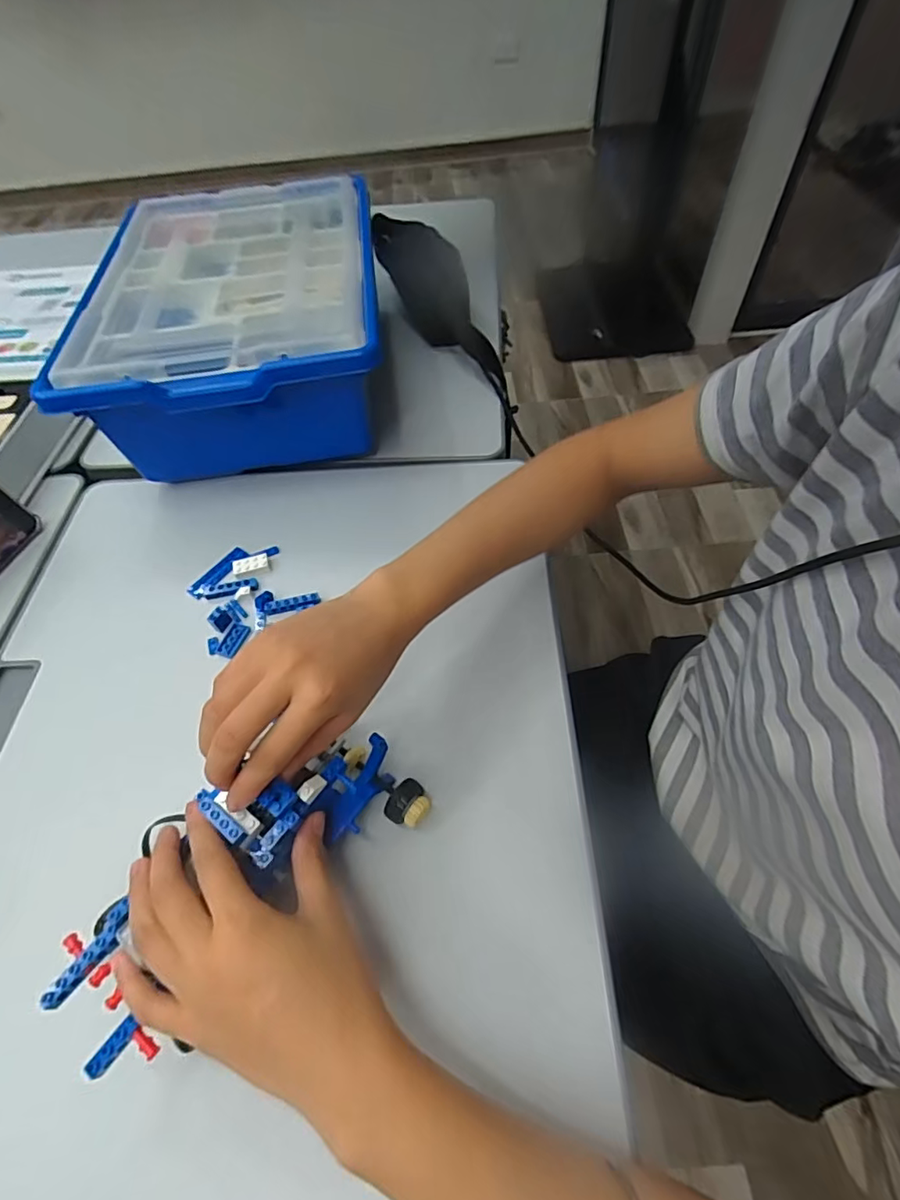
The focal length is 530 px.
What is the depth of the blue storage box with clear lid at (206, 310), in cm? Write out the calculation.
Endpoints: (46, 359), (381, 359)
Actual size ≈ 37.6 cm
Apparent size = 381 − 46 = 335 px
Depth = focal length × actual size ÷ apparent size = 530 × 37.6 ÷ 335 = 59.5 cm
